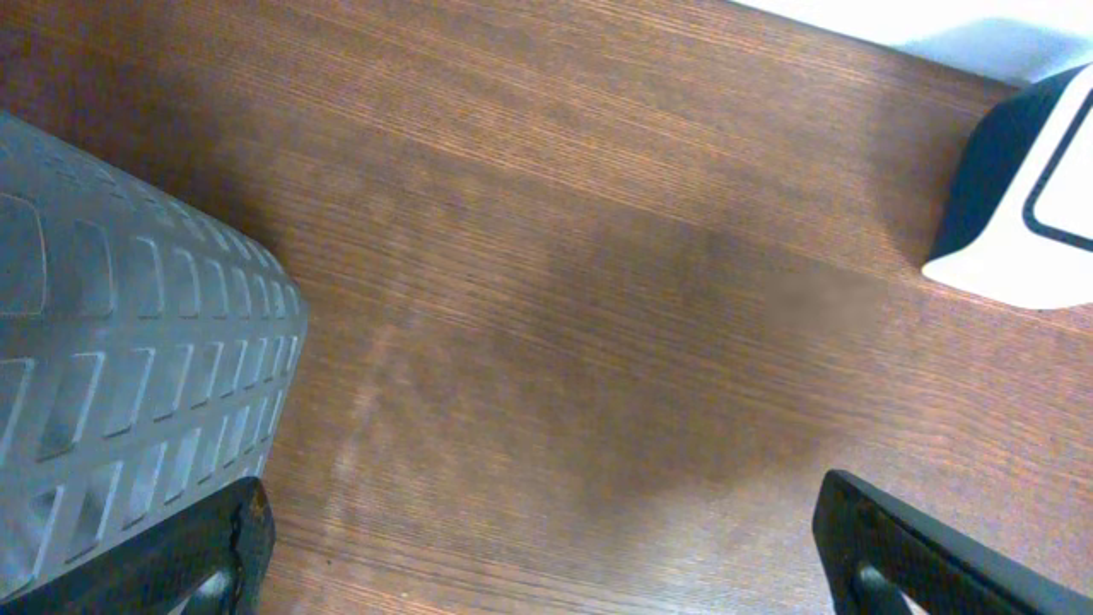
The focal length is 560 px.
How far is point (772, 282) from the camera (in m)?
0.362
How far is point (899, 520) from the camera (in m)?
0.075
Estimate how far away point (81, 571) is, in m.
0.063
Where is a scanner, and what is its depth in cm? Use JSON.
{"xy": [1027, 188], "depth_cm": 29.6}
